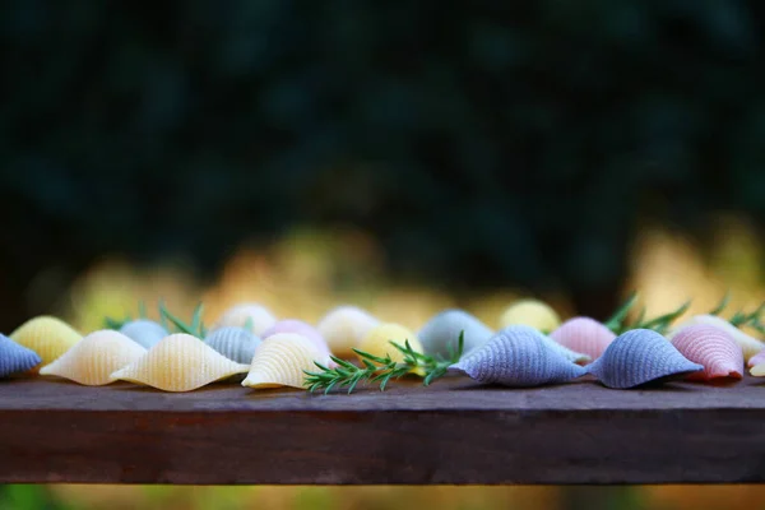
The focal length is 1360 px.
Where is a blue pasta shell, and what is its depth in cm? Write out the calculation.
Location: (518, 360)
Endpoints: (453, 365), (584, 370)
Apparent size = √((584 - 453)² + (370 - 365)²) = 131 px
Real size ≈ 3.7 cm
Depth = focal length × real size / apparent size = 1360 × 3.7 / 131 = 38.4 cm
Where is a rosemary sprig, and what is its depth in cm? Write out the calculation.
Location: (380, 369)
Endpoints: (304, 381), (462, 353)
Apparent size = √((462 - 304)² + (381 - 353)²) = 160 px
Real size ≈ 4.6 cm
Depth = focal length × real size / apparent size = 1360 × 4.6 / 160 = 39.1 cm
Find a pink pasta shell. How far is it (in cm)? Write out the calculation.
Location: (710, 352)
Endpoints: (677, 332), (742, 371)
Apparent size = √((742 - 677)² + (371 - 332)²) = 76 px
Real size ≈ 2.2 cm
Depth = focal length × real size / apparent size = 1360 × 2.2 / 76 = 39.4 cm
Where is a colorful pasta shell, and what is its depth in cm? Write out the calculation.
Location: (180, 365)
Endpoints: (112, 375), (247, 365)
Apparent size = √((247 - 112)² + (375 - 365)²) = 135 px
Real size ≈ 3.8 cm
Depth = focal length × real size / apparent size = 1360 × 3.8 / 135 = 38.3 cm
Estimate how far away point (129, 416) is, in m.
0.360
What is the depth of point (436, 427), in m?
0.353
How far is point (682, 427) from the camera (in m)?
0.349
